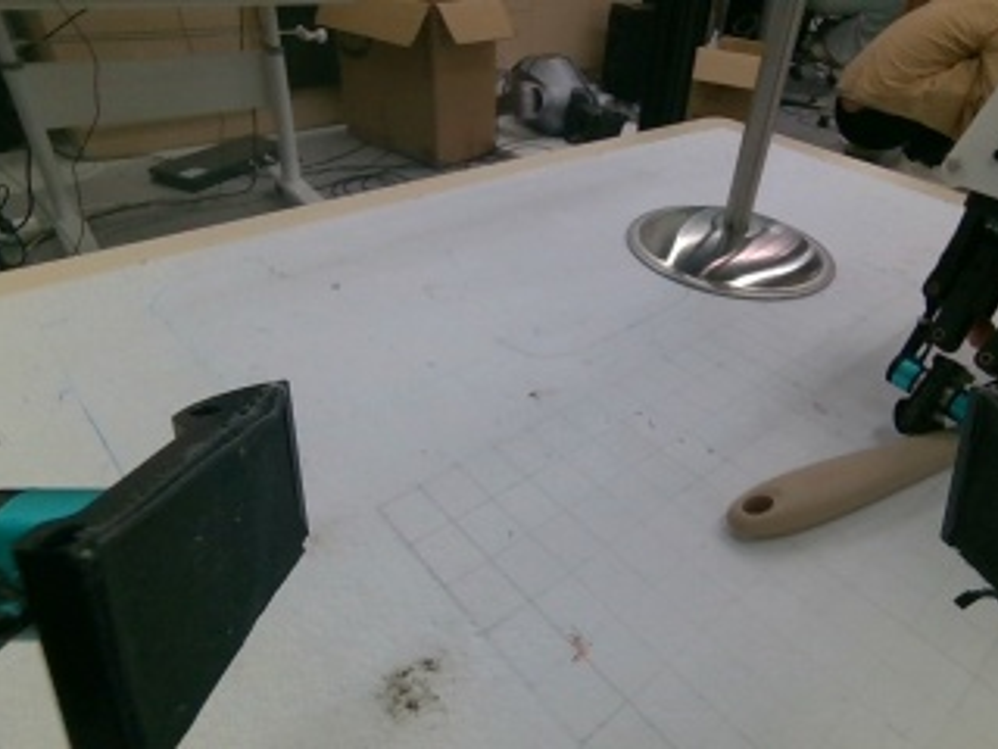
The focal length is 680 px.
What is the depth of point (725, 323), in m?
0.412
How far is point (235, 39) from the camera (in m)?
2.044
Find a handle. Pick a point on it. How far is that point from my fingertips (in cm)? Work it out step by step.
Where the fingertips would meet: pixel (613, 419), depth ≈ 11.4 cm
Handle: pixel (824, 491), depth ≈ 27.5 cm
Forward = object depth − fingertip depth = 27.5 − 11.4 = 16.1 cm
Right of the fingertips ≈ 10.0 cm
Down from the fingertips ≈ 4.0 cm
Straight-line distance = √(forward² + right² + down²) = √(16.1² + 10.0² + 4.0²) = 19.4 cm
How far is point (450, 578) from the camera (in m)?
0.244
